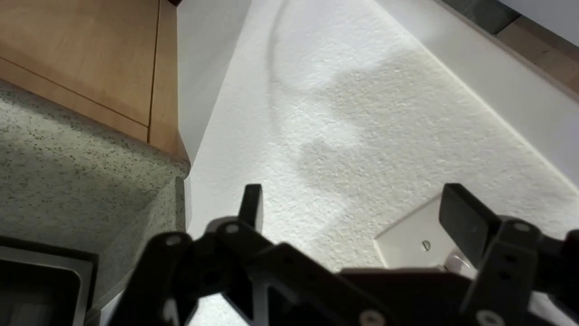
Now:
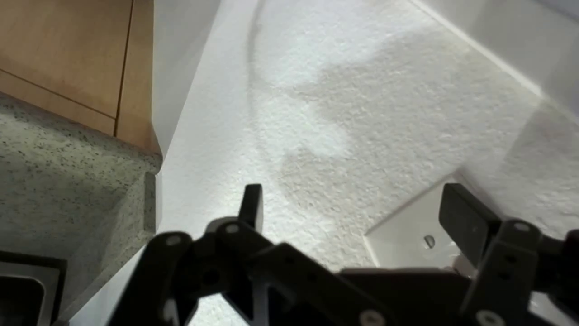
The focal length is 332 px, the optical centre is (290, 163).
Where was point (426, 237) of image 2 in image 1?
[423, 241]
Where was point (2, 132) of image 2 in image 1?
[58, 139]
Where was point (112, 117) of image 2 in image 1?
[145, 125]
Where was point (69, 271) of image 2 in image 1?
[101, 265]
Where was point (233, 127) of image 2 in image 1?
[258, 141]
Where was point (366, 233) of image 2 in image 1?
[375, 237]
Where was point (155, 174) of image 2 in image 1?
[184, 179]
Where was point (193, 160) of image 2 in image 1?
[221, 168]
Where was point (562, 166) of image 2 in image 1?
[528, 190]
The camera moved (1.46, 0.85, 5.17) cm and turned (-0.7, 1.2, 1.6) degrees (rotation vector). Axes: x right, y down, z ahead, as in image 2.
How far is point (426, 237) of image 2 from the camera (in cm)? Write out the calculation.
Same point in image 1: (423, 241)
Lens distortion: small
Corrected for the turn = (423, 241) rotated by (0.7, -1.2, -1.6) degrees = (417, 233)
Disparity in x = 417 - 426 = -9 px, too small to triangulate
Depth ≈ 18.3 cm
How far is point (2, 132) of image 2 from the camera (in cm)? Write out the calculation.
Same point in image 1: (58, 139)
Lens distortion: small
Corrected for the turn = (58, 139) rotated by (0.7, -1.2, -1.6) degrees = (47, 141)
Disparity in x = 47 - 2 = 45 px
Pixels from centre = 47 - 290 = -243 px
Depth = (focal length * move right - pixels from centre * move ahead) / disparity = (332 * 1.46 - (-243) * 5.17) / 45 = (484.72 - (-1256.31)) / 45 = 1741.03 / 45 = 38.7 cm
